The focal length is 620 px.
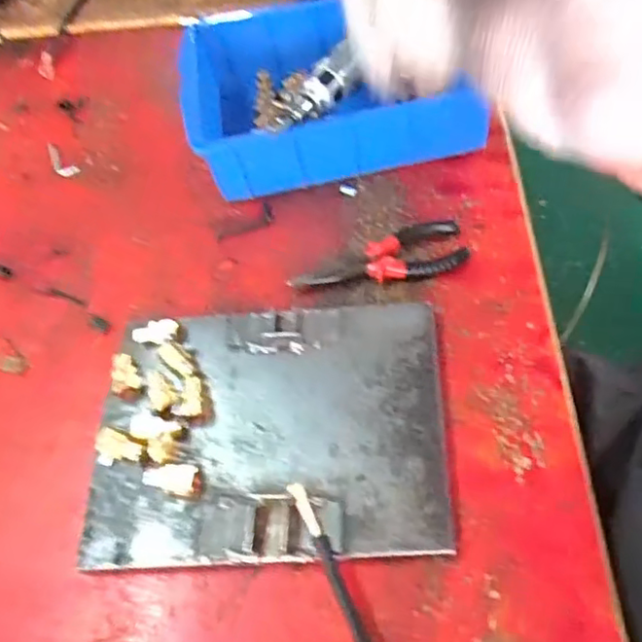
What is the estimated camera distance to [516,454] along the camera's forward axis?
1.485 ft

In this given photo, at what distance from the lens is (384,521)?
0.430 meters

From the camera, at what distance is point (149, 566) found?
445 mm

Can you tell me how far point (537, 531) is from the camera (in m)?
0.427

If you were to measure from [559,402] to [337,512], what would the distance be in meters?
0.188

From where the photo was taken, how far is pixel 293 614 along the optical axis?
0.430 metres

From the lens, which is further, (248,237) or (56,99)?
(56,99)

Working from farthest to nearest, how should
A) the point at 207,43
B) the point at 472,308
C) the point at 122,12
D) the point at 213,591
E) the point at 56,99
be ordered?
the point at 122,12
the point at 56,99
the point at 207,43
the point at 472,308
the point at 213,591

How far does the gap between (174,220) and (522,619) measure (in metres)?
0.448

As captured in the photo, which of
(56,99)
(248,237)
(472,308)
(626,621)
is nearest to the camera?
(626,621)

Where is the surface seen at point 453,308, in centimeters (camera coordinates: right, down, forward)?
(11.5, -1.1, 52.0)

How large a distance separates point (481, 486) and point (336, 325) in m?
0.168

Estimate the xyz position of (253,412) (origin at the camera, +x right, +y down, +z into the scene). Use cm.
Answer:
(-4.9, 6.8, 48.7)

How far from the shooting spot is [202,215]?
23.82 inches

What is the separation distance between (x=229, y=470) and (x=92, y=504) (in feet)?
0.311

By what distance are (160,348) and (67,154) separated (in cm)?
30.7

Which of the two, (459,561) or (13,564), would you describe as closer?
(459,561)

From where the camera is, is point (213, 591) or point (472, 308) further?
point (472, 308)

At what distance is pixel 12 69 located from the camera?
77.7 cm

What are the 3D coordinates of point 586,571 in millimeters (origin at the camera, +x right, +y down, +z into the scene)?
(176, 165, 408)

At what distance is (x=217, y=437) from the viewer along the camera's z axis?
1.583 feet

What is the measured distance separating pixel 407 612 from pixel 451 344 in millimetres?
196

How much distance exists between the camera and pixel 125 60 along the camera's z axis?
0.764 m
